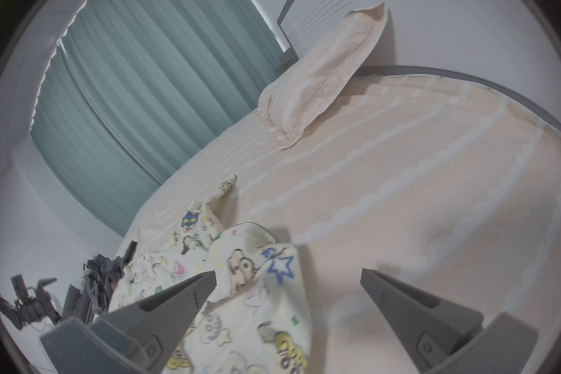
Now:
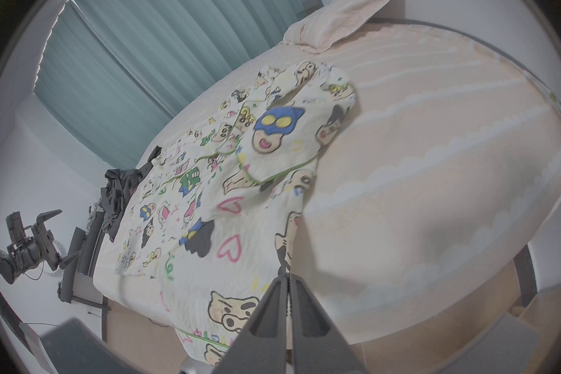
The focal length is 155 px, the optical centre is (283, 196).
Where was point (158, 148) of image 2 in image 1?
[134, 243]
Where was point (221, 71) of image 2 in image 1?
[204, 136]
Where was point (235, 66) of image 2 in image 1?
[217, 130]
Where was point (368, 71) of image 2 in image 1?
[360, 251]
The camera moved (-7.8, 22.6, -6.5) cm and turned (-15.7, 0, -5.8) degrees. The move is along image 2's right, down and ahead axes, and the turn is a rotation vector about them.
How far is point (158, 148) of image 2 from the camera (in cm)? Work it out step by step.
Same point in image 1: (134, 243)
Lens distortion: too large to triangulate
Depth by eye ≈ 57.7 cm
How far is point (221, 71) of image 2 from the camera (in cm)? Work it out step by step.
Same point in image 1: (204, 136)
Lens distortion: too large to triangulate
Depth by eye ≈ 118.2 cm
